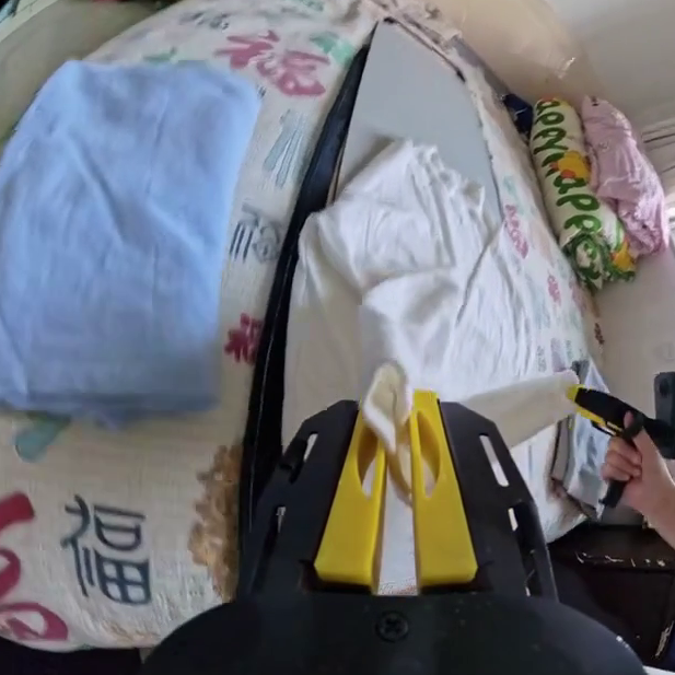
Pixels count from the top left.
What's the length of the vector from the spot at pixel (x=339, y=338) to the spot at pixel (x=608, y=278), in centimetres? Best guess: 196.1cm.
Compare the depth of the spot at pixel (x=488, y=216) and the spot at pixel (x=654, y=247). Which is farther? The spot at pixel (x=654, y=247) is more distant.
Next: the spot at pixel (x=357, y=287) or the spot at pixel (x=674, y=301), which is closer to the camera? The spot at pixel (x=357, y=287) is closer to the camera.
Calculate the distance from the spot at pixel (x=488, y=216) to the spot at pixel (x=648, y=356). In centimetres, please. My estimate is 152.4cm.
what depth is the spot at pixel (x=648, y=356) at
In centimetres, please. I'd say 118.2cm.
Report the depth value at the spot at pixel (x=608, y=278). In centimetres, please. Depth: 140.3cm.
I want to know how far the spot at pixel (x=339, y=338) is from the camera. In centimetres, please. Its depth is about 38.2cm.
